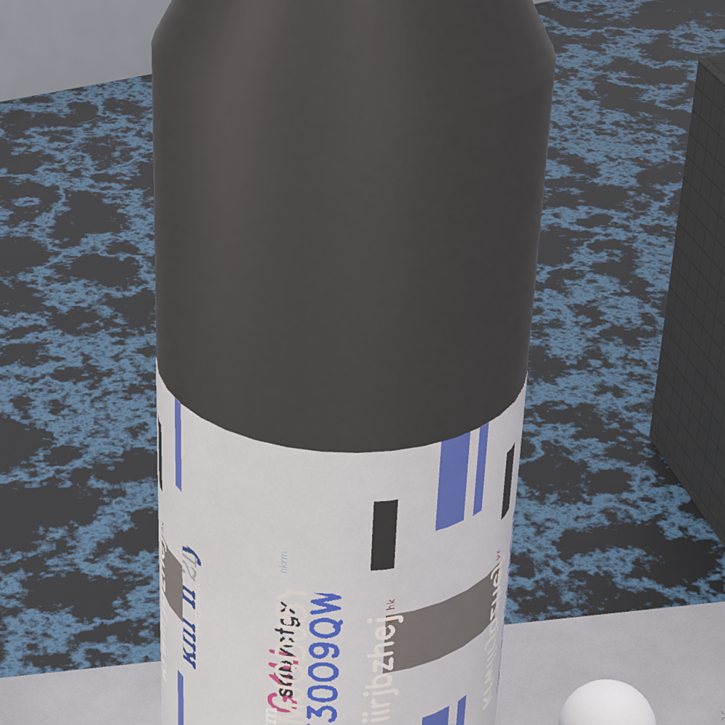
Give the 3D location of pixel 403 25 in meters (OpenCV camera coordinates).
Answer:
(0.008, -0.067, 0.368)

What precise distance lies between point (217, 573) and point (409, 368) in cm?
7.3

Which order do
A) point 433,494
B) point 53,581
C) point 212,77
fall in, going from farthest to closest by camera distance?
point 53,581
point 433,494
point 212,77

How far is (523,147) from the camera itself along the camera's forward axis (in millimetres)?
390

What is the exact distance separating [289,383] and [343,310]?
2.2 centimetres

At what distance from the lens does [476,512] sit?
42.8cm

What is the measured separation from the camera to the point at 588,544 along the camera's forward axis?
207.7 cm

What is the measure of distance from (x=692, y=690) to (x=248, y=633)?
204 mm

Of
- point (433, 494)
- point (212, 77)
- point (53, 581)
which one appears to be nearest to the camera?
point (212, 77)

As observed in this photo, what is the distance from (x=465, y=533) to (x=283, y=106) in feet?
0.38

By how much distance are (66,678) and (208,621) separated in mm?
153

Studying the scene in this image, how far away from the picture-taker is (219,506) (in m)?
0.42

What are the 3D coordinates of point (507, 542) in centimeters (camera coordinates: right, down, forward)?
(3.5, 4.4, 45.1)

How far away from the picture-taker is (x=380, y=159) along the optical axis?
0.37 m

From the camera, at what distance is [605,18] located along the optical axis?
3.74 m

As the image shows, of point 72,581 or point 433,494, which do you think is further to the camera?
point 72,581

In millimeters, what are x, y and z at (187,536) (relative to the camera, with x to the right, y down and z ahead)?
(-41, 41, 435)

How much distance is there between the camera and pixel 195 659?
0.45 metres

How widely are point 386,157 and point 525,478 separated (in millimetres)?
1841

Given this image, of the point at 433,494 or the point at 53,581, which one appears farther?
the point at 53,581

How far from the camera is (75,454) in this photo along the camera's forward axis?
220.2cm

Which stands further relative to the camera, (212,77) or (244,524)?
(244,524)

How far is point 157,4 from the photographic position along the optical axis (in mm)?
3304
